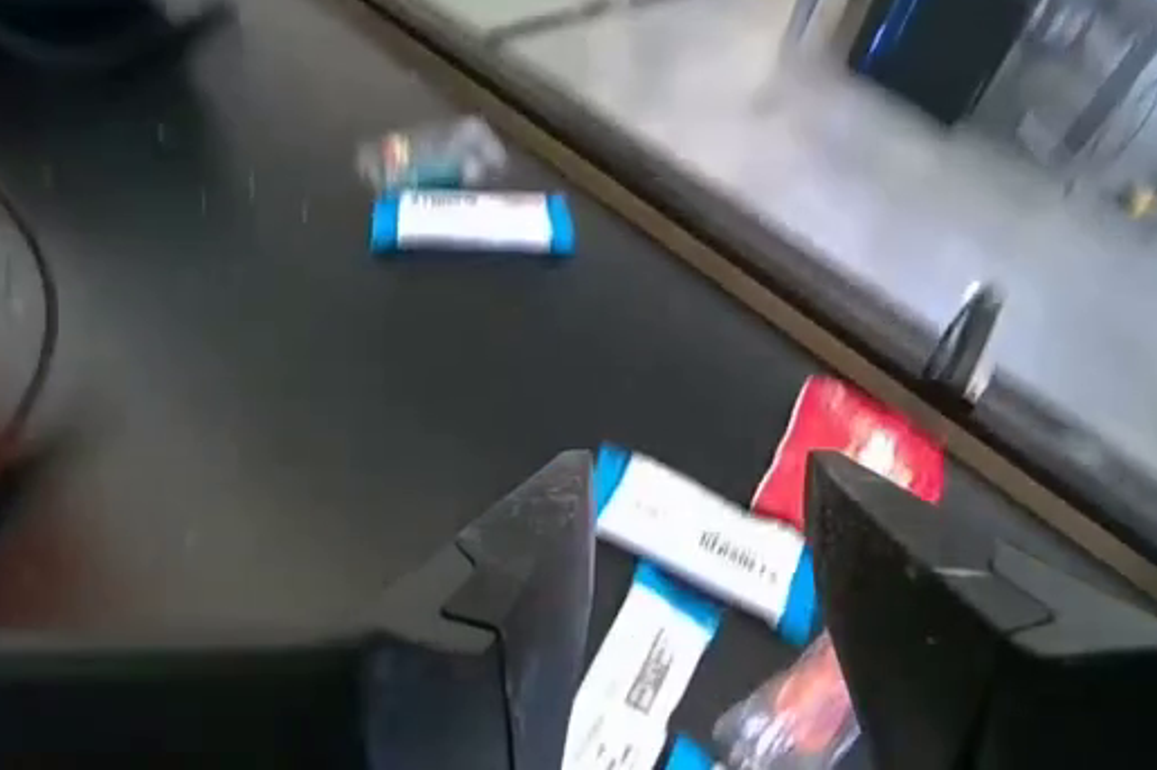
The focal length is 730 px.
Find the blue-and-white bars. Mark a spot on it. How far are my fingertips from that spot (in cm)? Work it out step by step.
Where the fingertips would meet: pixel (700, 485), depth ≈ 10.9 cm
Blue-and-white bars: pixel (693, 539), depth ≈ 26.9 cm
Ahead = object depth - fingertip depth = 26.9 - 10.9 = 16.0 cm
Right of the fingertips ≈ 1.3 cm
Down from the fingertips ≈ 4.7 cm
Total distance = √(ahead² + right² + down²) = √(16.0² + 1.3² + 4.7²) = 16.7 cm
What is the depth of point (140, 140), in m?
0.36
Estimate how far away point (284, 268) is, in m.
0.32
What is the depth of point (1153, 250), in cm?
225.9
